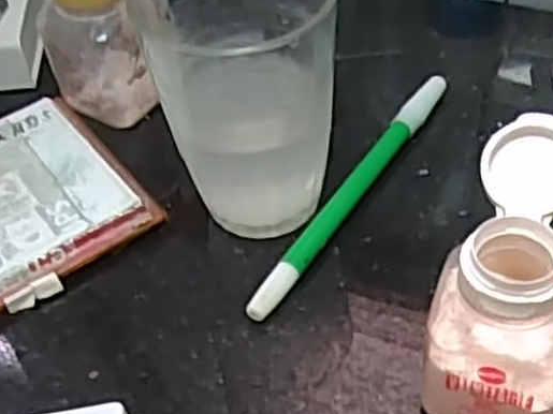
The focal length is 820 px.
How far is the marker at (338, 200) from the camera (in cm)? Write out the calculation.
Opposite edges: (442, 77), (249, 320)
Real span parallel to the image plane ≈ 12.3 cm
Apparent span = √((442 - 249)² + (320 - 77)²) = 310 px
Distance = focal length · real span / apparent span = 820 · 12.3 / 310 = 32.5 cm
